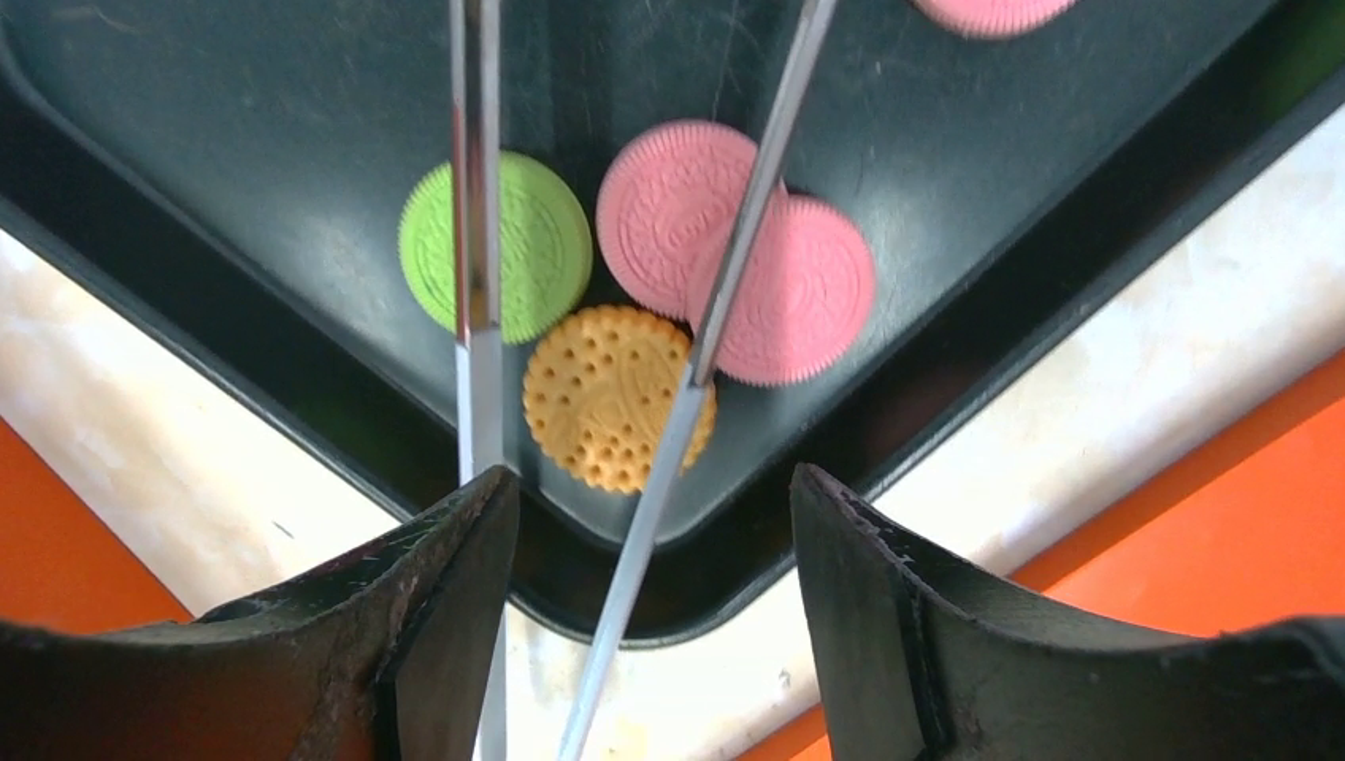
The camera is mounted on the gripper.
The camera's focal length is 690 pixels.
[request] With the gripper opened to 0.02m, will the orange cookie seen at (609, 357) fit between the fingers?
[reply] no
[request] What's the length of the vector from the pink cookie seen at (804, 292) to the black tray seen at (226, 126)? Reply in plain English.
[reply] Going straight from the pink cookie seen at (804, 292) to the black tray seen at (226, 126) covers 0.142m.
